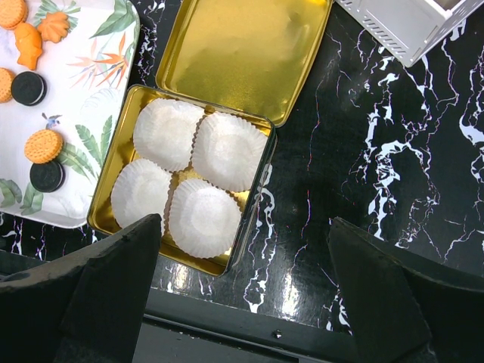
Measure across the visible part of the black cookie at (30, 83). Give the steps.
Physical span ≈ 4.5 cm
Edge pixels: (21, 103), (36, 73)
Span in the image = √((36 − 21)² + (103 − 73)²) = 34 px
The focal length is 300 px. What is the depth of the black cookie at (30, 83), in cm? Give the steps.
Depth = focal length × physical span ÷ span in the image = 300 × 4.5 ÷ 34 = 39.7 cm
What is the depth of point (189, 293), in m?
0.353
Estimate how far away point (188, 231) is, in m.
0.343
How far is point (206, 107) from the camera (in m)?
0.331
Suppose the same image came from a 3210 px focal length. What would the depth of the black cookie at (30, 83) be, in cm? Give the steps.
Depth = focal length × physical span ÷ span in the image = 3210 × 4.5 ÷ 34 = 424.9 cm
